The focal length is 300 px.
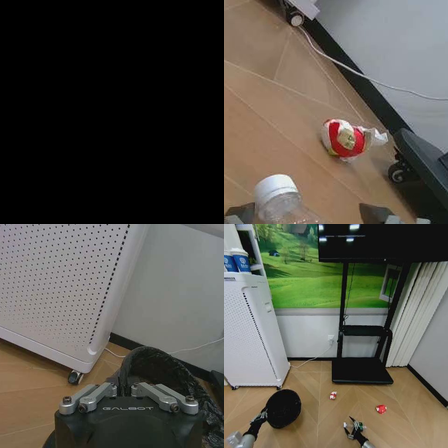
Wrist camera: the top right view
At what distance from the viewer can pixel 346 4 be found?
3.923 ft

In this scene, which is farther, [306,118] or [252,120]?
[306,118]

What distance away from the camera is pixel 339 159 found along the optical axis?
1.509 feet

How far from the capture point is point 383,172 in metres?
0.604

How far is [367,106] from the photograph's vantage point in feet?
3.496

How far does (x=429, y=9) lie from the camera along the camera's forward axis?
104.8 cm

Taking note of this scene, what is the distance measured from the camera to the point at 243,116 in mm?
317

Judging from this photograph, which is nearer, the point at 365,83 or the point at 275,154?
the point at 275,154

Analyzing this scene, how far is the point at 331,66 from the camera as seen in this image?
106.9cm

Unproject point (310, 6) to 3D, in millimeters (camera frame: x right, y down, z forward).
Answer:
(-83, -335, 996)

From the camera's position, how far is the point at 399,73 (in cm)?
105.0

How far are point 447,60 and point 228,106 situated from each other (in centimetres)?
83.0

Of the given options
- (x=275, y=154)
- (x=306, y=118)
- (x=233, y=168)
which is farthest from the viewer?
(x=306, y=118)

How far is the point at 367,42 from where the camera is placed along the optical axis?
1127 mm

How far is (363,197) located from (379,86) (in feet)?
2.255

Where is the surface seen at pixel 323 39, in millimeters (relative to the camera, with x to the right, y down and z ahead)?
(-50, -281, 1205)

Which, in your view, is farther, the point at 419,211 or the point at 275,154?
the point at 419,211

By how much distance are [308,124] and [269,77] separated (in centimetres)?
9.9

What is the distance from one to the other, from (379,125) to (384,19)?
0.388 metres

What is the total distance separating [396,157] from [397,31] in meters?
0.604

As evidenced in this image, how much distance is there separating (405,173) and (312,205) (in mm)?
334

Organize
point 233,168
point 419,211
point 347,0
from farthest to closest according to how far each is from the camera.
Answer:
point 347,0
point 419,211
point 233,168

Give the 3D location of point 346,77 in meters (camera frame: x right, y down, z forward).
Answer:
(0.034, -0.125, 1.123)
